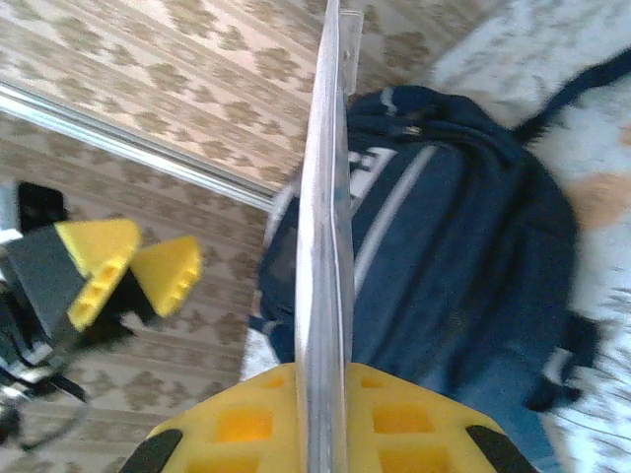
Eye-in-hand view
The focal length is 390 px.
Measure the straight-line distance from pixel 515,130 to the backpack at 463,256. Estimated: 0.157 m.
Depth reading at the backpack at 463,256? 0.288 m, roughly.
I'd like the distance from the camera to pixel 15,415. I'd say 0.263 m.
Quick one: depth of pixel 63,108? 0.734 m from the camera.
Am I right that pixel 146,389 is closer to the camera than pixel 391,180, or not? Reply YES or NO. NO.
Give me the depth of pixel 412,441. The camera is 0.059 m from pixel 412,441.
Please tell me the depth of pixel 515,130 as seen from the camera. 0.362 m from the camera.
